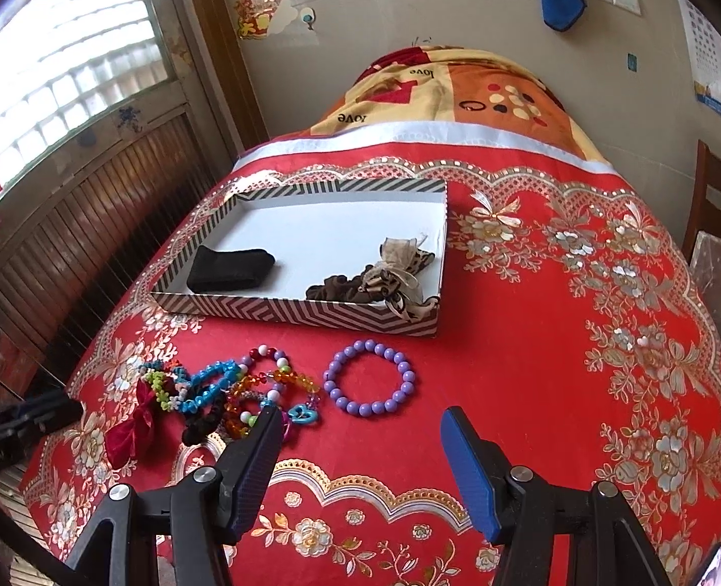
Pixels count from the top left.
Question: In this picture, how far from the camera is the red cloth @ (532,379)? (Unit: centimeters)
Answer: It's about 20.7cm away.

Question: Could you figure out which of pixel (372,161) and the dark red satin bow @ (130,430) is farther away?
Answer: Pixel (372,161), I'd say.

Question: Q: distance between the shallow striped tray @ (304,312) and the red cloth @ (532,379)? (Unit: centimeters)
Answer: I'd say 19.4cm.

Question: What's the z-distance of the shallow striped tray @ (304,312) from the camera? (Unit: centimeters)
Answer: Depth: 26.4cm.

Question: Compare pixel (455,428) with pixel (208,404): which one is closer to the camera?
Answer: Pixel (455,428) is in front.

Question: quick q: pixel (199,386) under 10cm from the cam?
Answer: No.

Question: Can you measure the dark red satin bow @ (130,430) to pixel (520,264)? (Unit: centimeters)
Answer: Approximately 41.6cm.

Question: Pixel (571,296) and pixel (122,281): which one is nearer to the camera?
Answer: The nearer one is pixel (571,296).

